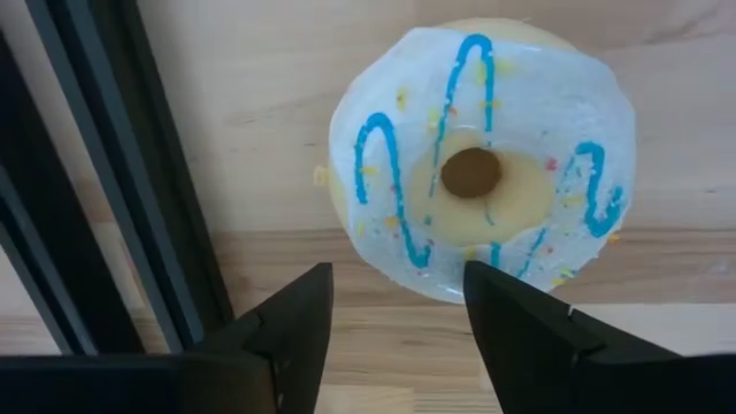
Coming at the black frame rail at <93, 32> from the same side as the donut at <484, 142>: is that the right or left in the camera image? right
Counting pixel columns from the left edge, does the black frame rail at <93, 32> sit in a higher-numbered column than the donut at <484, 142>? no
